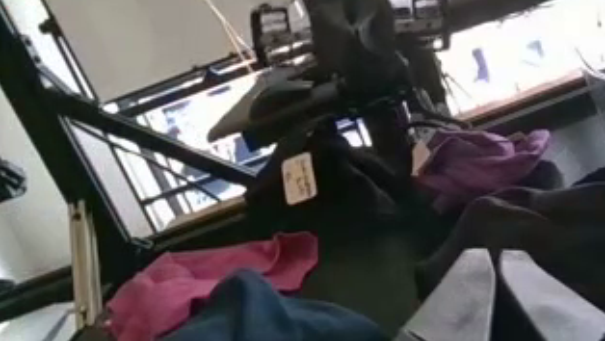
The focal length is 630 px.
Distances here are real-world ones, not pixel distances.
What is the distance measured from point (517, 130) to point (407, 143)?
158 millimetres

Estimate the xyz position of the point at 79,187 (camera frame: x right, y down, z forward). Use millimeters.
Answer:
(-245, 20, 777)

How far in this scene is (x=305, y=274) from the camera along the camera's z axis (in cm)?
60.0

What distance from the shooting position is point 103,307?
2.475 feet

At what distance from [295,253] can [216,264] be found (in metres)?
0.077

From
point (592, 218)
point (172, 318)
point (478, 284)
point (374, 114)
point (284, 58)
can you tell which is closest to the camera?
point (478, 284)

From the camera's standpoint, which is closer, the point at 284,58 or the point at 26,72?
the point at 284,58

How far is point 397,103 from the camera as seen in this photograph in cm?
70.1

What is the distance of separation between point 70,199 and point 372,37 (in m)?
0.420

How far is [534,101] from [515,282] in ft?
2.424

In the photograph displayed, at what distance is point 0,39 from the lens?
715mm

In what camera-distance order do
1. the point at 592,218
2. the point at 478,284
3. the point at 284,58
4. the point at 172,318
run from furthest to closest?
the point at 284,58 > the point at 172,318 > the point at 592,218 > the point at 478,284

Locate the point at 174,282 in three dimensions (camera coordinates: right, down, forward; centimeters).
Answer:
(-10.4, 9.5, 56.3)

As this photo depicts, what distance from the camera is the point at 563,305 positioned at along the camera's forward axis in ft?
0.248

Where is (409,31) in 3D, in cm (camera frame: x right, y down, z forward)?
(10.1, -13.0, 57.9)

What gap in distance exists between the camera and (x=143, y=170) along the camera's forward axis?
88.6 centimetres

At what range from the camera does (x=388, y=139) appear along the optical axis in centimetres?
68.4

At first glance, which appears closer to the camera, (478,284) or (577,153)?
(478,284)

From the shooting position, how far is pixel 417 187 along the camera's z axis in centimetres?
64.2

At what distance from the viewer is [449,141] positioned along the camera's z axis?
587 mm

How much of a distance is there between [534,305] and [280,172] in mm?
609

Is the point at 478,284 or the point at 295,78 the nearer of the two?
the point at 478,284
